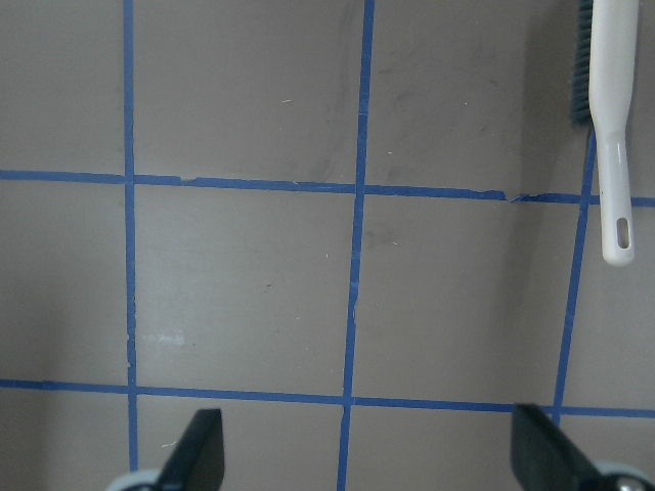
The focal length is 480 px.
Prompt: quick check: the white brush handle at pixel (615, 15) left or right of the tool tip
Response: right

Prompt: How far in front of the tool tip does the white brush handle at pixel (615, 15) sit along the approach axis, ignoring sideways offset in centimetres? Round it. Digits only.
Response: 29

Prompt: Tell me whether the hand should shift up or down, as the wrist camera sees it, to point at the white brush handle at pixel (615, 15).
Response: up

